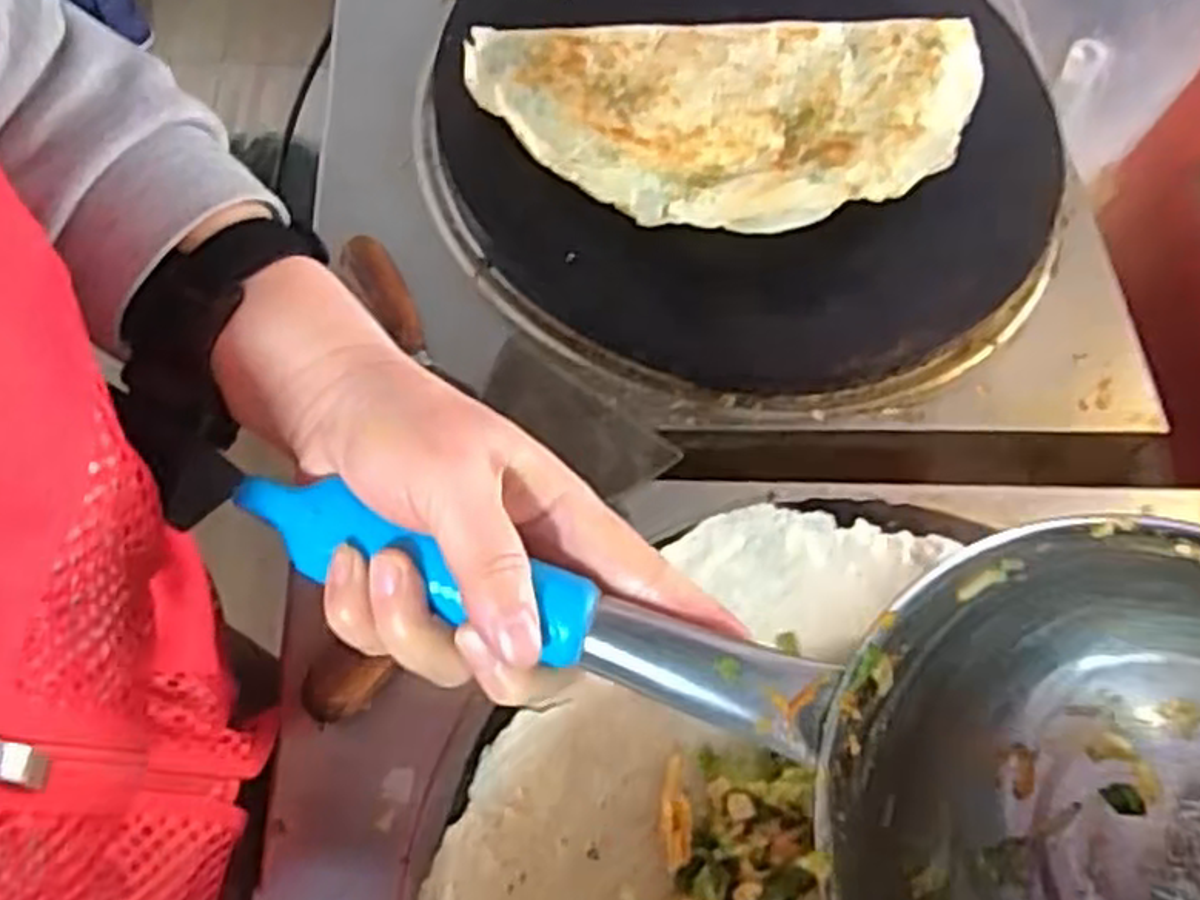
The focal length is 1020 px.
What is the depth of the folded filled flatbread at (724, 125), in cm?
62.2
